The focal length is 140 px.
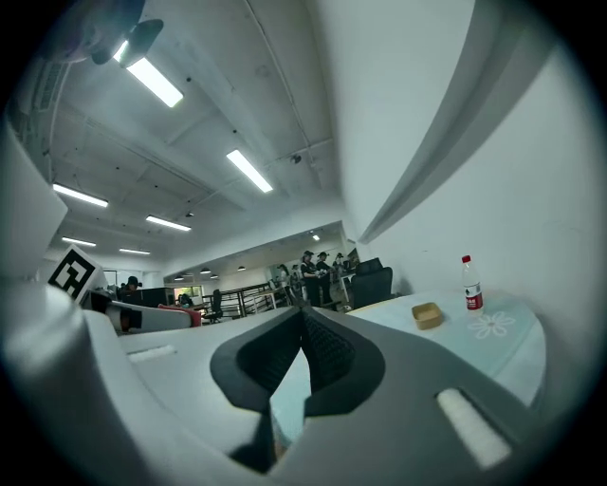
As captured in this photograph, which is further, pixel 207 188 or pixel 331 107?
pixel 207 188

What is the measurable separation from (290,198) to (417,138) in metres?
3.637

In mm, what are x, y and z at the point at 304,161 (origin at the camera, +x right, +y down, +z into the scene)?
(22, -1605, 2747)

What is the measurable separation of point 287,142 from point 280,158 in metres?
0.329

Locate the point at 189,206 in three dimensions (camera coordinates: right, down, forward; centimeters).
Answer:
(-335.2, -97.6, 349.9)

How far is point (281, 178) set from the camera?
315.6 cm

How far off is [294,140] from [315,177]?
1231 millimetres

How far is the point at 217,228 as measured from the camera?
14.424 feet

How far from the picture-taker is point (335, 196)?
11.974ft

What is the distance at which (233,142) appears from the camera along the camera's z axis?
83.70 inches

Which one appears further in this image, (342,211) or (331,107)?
(342,211)

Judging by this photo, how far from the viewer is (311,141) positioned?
2.198 metres

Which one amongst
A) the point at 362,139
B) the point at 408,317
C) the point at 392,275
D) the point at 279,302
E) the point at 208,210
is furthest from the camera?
the point at 279,302

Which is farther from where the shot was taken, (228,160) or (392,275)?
(228,160)

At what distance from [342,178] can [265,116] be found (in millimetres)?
1750

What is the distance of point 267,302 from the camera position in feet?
16.815

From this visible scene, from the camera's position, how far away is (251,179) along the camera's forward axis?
240.1cm

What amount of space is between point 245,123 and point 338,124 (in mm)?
1369

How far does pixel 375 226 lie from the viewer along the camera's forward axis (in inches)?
78.49

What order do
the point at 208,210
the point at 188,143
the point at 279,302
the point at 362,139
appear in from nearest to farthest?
the point at 362,139, the point at 188,143, the point at 208,210, the point at 279,302

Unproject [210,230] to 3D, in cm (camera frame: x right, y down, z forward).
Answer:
(-324.7, -33.4, 446.4)

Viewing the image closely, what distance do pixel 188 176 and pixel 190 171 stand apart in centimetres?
15.7

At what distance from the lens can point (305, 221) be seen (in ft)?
12.260
